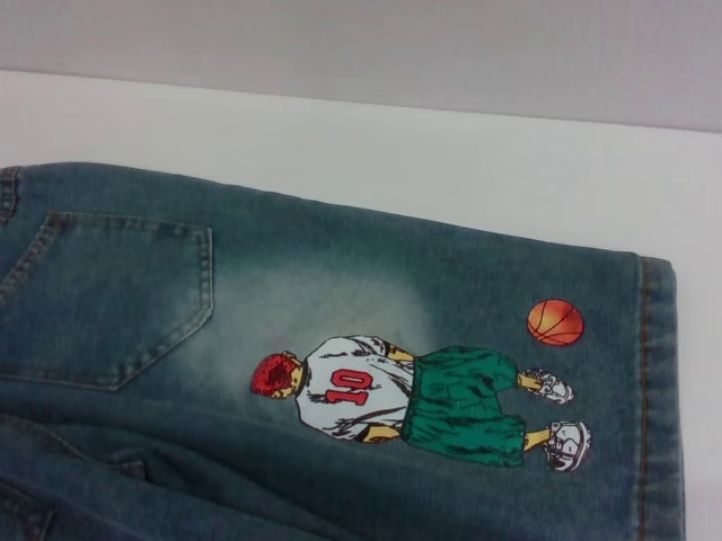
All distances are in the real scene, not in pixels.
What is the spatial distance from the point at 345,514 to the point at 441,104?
28.4 cm

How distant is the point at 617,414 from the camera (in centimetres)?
31.5

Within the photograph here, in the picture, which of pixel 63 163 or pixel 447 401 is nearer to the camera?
pixel 447 401

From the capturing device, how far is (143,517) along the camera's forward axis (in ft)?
0.927

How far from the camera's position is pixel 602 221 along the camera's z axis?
1.290 feet

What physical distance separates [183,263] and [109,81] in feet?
0.716

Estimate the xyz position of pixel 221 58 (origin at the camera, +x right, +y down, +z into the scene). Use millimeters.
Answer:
(-104, -152, 489)

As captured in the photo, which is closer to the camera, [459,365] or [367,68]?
[459,365]

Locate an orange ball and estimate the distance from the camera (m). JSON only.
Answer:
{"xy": [555, 321], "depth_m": 0.349}

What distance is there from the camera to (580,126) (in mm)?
446

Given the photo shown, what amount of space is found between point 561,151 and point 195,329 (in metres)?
0.249

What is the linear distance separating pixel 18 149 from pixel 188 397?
0.880 ft

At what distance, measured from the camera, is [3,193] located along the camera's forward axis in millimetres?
446

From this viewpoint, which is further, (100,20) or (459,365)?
(100,20)

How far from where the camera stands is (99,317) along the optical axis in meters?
0.387

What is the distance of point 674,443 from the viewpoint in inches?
11.96

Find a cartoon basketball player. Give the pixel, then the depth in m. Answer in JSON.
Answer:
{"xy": [417, 399], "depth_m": 0.334}

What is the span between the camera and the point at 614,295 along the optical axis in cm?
35.2

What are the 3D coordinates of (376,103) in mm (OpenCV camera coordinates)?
(5, -120, 484)
